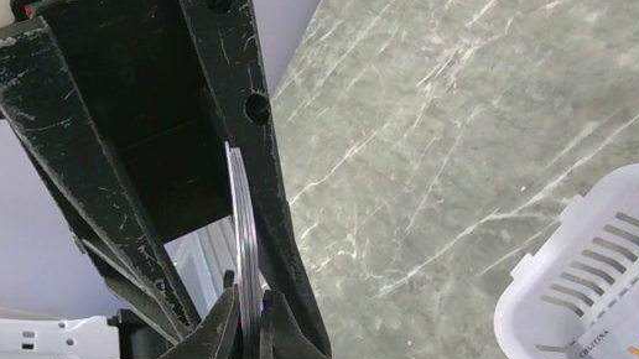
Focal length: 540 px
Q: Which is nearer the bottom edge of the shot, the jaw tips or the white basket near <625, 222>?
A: The jaw tips.
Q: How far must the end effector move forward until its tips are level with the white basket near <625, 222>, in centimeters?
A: 7.7cm.
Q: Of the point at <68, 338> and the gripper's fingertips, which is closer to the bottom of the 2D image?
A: The point at <68, 338>.
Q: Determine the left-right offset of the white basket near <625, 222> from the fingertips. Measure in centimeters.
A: Right: 16.3cm.
